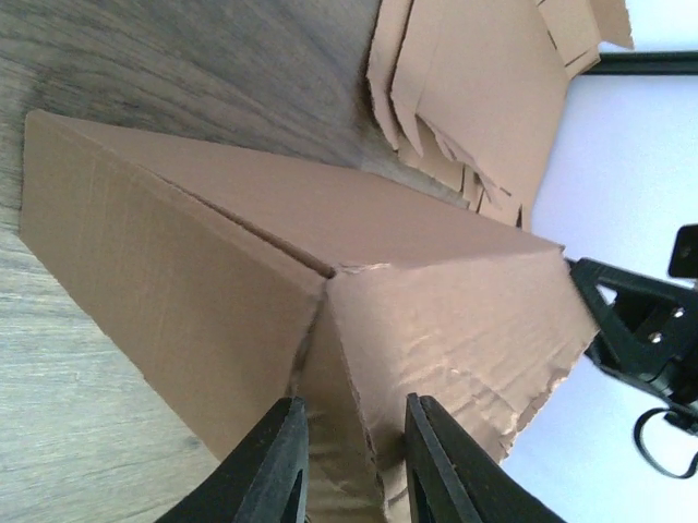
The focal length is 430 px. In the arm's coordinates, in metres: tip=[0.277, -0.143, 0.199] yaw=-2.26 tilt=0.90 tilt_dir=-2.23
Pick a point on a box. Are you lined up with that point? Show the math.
Box: at (253, 277)
Going straight down, the gripper lands at: (348, 416)
Gap right in the picture ≈ 0.003 m
Gap up in the picture ≈ 0.025 m
Picture right, in the arm's axes = (cos(yaw), sin(yaw)) = (cos(-2.26), sin(-2.26)) = (-0.636, -0.772)
Picture up, in the arm's axes = (-sin(yaw), cos(yaw)) = (0.772, -0.636)
Move = gap right * picture right + gap up * picture up = 0.003 * (-0.636, -0.772) + 0.025 * (0.772, -0.636) = (0.017, -0.018) m
New position = tip + move = (0.277, -0.143) + (0.017, -0.018) = (0.294, -0.161) m
Distance to move = sqrt(0.017^2 + (-0.018)^2) = 0.025 m
Lined up (within 0.02 m)? 0.025 >= 0.02, so no
